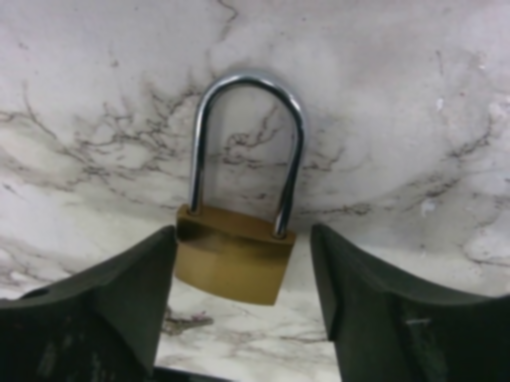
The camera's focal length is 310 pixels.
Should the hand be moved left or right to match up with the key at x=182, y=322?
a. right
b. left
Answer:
b.
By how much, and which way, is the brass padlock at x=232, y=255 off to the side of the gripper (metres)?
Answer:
0.006 m to the left
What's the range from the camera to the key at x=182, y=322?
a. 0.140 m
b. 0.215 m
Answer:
b.
